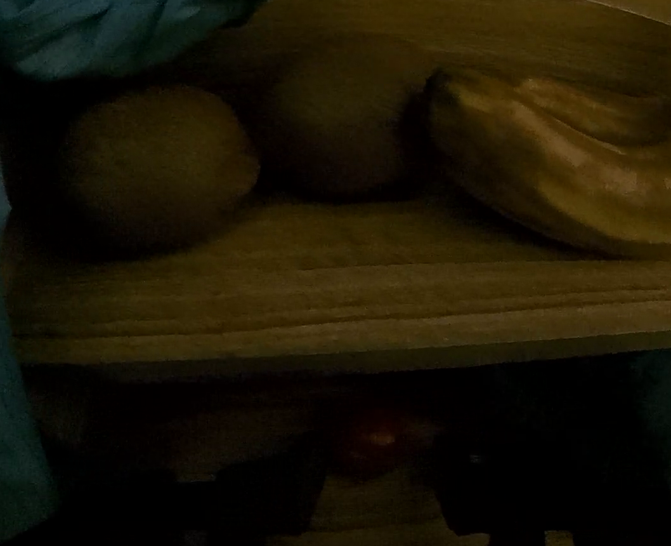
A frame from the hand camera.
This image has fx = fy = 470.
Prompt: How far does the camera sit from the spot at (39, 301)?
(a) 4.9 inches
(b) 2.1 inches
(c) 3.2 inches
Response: (a) 4.9 inches

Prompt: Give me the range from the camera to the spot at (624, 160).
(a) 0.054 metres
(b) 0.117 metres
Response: (b) 0.117 metres

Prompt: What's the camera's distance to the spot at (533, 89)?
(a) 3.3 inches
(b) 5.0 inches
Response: (b) 5.0 inches

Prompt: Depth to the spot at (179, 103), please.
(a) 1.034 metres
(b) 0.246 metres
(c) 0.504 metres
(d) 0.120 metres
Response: (d) 0.120 metres

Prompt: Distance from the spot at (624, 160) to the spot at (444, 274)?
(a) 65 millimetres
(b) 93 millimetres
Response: (a) 65 millimetres

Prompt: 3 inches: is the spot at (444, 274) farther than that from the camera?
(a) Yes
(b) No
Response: (a) Yes

